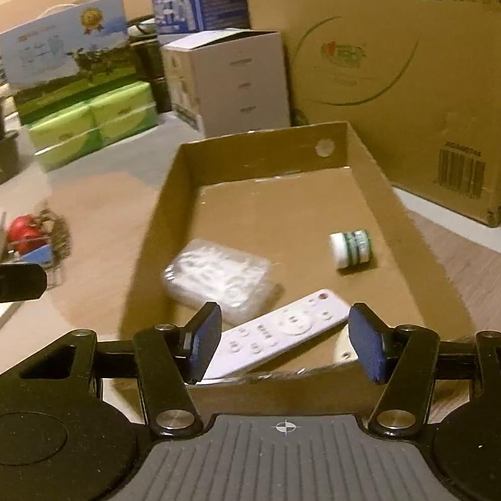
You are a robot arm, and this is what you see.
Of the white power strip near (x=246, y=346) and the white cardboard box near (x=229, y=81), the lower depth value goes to the white power strip.
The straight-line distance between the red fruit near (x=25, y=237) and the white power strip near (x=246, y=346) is 321 mm.
